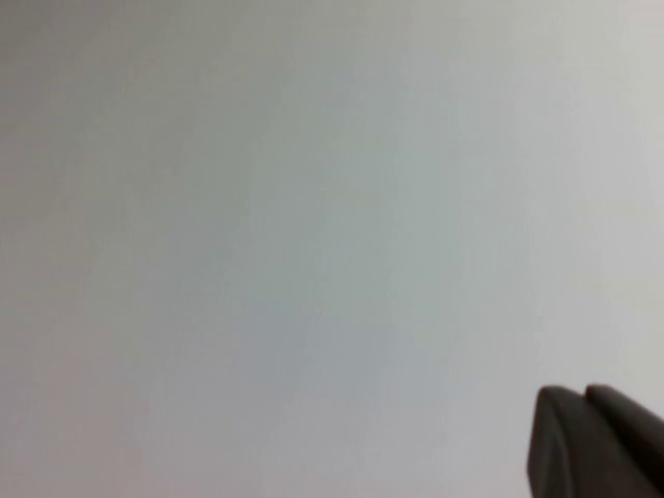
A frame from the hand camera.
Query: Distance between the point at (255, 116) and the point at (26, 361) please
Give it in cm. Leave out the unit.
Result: 35.5
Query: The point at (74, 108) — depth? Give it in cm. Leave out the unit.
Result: 69.8
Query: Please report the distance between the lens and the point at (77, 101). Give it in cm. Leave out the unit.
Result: 69.8
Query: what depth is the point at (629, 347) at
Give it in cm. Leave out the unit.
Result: 58.1
